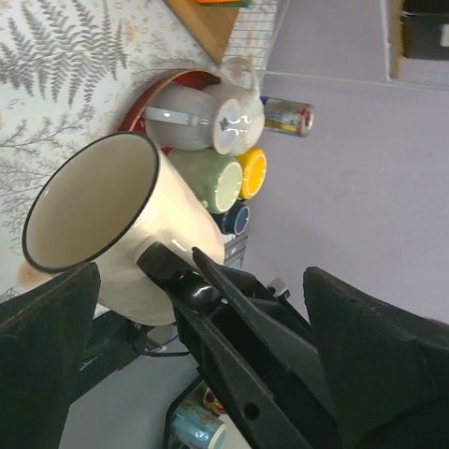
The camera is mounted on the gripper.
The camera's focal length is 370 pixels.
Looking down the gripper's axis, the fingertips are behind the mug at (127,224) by 21 millimetres.
